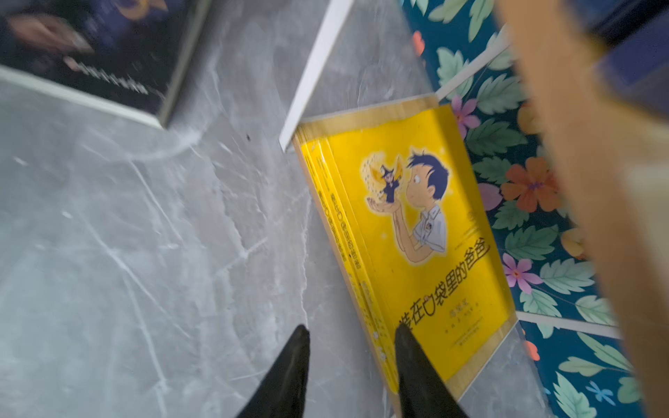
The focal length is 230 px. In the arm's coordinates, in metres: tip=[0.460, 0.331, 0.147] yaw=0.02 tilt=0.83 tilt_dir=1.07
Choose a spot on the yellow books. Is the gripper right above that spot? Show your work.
Yellow books: at (416, 235)
Where the gripper would land: (346, 336)
Gap right in the picture ~ 0.106 m
Gap up in the picture ~ 0.047 m
Picture right, in the arm's axes = (cos(yaw), sin(yaw)) = (cos(0.02), sin(0.02)) = (1.000, 0.020)
Picture up, in the arm's axes = (-sin(yaw), cos(yaw)) = (-0.020, 1.000)
Move = gap right * picture right + gap up * picture up = 0.106 * (1.000, 0.020) + 0.047 * (-0.020, 1.000) = (0.105, 0.049) m
New position = tip + move = (0.460, 0.331) + (0.105, 0.049) = (0.565, 0.380) m
Distance to move = sqrt(0.105**2 + 0.049**2) = 0.116 m
Lined up (within 0.02 m)? 0.116 >= 0.02, so no
